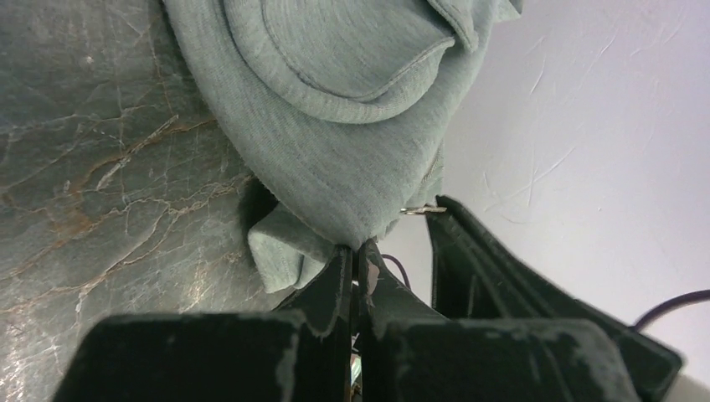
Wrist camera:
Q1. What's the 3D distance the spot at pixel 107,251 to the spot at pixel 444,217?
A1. 14 centimetres

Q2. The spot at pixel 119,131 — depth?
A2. 11 centimetres

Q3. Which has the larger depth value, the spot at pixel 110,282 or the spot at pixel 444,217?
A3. the spot at pixel 444,217

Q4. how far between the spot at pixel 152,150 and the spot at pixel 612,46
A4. 73 centimetres

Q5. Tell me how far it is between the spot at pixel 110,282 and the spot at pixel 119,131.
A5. 6 centimetres

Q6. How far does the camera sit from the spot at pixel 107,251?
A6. 12 centimetres

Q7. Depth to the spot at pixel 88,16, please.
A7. 8 centimetres

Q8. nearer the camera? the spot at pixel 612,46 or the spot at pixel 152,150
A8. the spot at pixel 152,150

